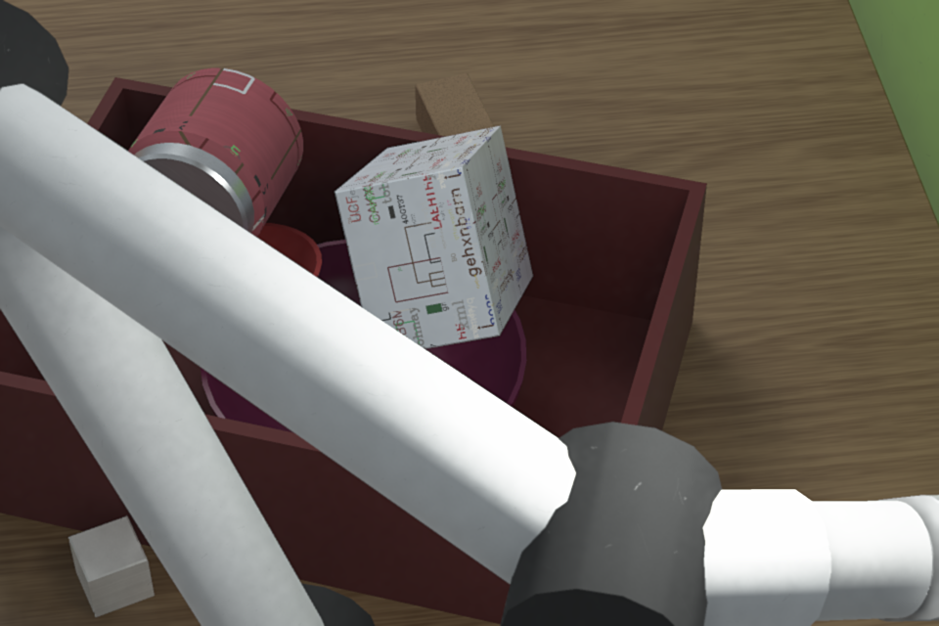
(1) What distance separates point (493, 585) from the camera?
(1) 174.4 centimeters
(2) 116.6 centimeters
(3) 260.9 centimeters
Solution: 2
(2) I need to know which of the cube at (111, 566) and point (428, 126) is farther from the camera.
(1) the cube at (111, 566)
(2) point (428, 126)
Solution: 2
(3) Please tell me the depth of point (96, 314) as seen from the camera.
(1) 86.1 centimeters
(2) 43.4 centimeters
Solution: 1
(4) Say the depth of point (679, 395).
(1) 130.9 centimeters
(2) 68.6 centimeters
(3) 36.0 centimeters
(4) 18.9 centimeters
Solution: 1
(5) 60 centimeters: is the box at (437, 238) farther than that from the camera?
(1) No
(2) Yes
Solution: 2
